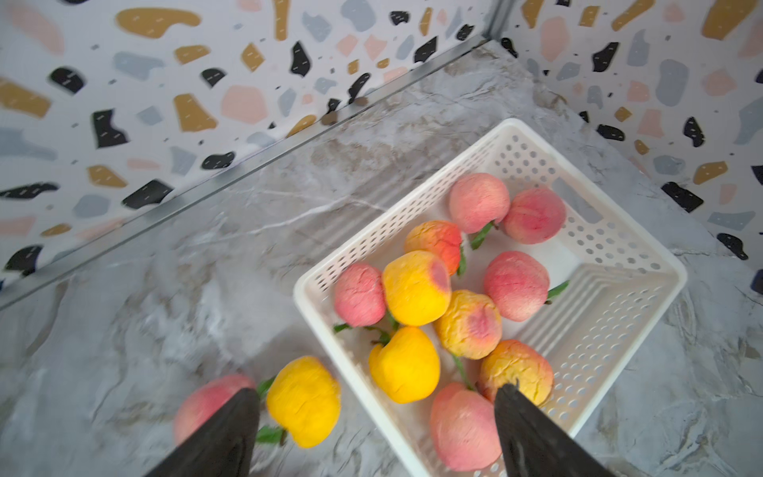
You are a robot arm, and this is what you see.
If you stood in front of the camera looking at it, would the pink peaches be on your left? No.
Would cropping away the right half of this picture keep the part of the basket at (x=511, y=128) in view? No.
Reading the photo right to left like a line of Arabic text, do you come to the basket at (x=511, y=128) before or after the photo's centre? Before.
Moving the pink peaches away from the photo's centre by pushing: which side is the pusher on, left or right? Right.
